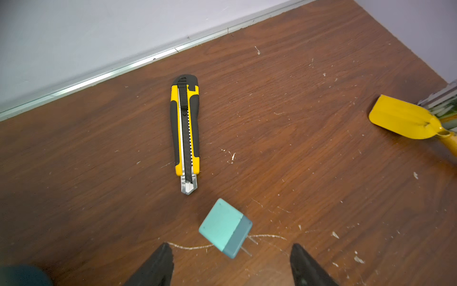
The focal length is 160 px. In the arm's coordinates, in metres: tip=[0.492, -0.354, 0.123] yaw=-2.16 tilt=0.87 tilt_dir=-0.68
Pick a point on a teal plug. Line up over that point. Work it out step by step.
Teal plug: at (223, 227)
Where the gripper would land: (221, 238)
Error right in the image ≈ 0.002 m
Error up in the image ≈ 0.010 m
Image right, in the arm's axes = (cos(yaw), sin(yaw)) = (cos(-2.16), sin(-2.16)) = (-0.556, -0.831)
Image up, in the arm's axes = (-sin(yaw), cos(yaw)) = (0.831, -0.556)
Move = error right · image right + error up · image up = 0.002 · (-0.556, -0.831) + 0.010 · (0.831, -0.556) = (0.007, -0.007) m
New position = tip + move = (0.492, -0.354) + (0.007, -0.007) = (0.499, -0.361) m
Distance to move = √(0.007² + (-0.007)²) = 0.010 m
Already lined up (within 0.02 m)? 0.010 < 0.02, so yes
